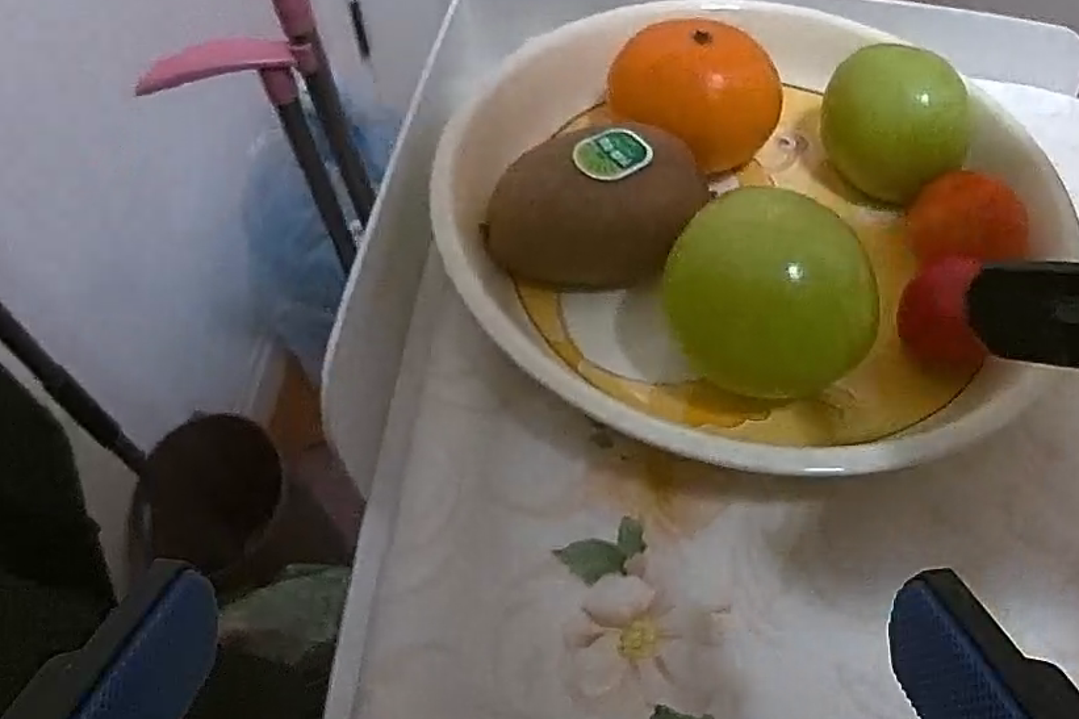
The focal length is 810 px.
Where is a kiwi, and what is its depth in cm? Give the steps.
Pixel: (597, 208)
Opposite edges: (596, 122), (596, 291)
Size in pixels = 291 − 122 = 169 px
True size ≈ 4.7 cm
Distance from the camera = focal length × true size ÷ size in pixels = 810 × 4.7 ÷ 169 = 22.5 cm
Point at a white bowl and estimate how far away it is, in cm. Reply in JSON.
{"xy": [465, 247], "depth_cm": 21.3}
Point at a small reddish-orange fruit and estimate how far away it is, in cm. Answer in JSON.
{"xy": [965, 214], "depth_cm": 21.2}
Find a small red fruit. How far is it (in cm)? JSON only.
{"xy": [932, 313], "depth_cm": 19.9}
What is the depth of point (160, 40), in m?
0.80
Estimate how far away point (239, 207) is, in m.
1.03
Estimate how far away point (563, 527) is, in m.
0.20
